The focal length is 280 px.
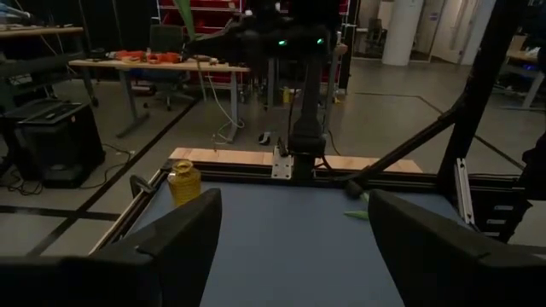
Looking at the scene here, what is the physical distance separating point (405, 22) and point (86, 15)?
520.2 centimetres

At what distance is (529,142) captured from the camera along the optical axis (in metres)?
3.04

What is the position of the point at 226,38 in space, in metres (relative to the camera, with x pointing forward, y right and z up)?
(0.399, -0.070, 0.170)

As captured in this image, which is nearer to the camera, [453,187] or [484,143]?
[453,187]

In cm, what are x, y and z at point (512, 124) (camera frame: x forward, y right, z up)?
(350.8, 305.1, 40.0)

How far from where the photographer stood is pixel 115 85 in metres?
4.63

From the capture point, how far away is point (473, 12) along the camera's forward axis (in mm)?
5127

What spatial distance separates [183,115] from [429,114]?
10.678ft

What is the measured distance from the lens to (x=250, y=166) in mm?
774

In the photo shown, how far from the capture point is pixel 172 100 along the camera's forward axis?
160.41 inches

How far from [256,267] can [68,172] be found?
223.8cm

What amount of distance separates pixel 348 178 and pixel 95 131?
2.41 metres

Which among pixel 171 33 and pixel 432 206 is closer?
pixel 432 206

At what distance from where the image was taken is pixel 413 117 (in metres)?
3.58

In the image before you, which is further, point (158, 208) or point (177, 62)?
point (177, 62)

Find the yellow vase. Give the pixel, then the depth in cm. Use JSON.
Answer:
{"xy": [183, 181], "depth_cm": 59.1}

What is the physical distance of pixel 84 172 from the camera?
7.218ft

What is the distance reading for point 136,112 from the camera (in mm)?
3284
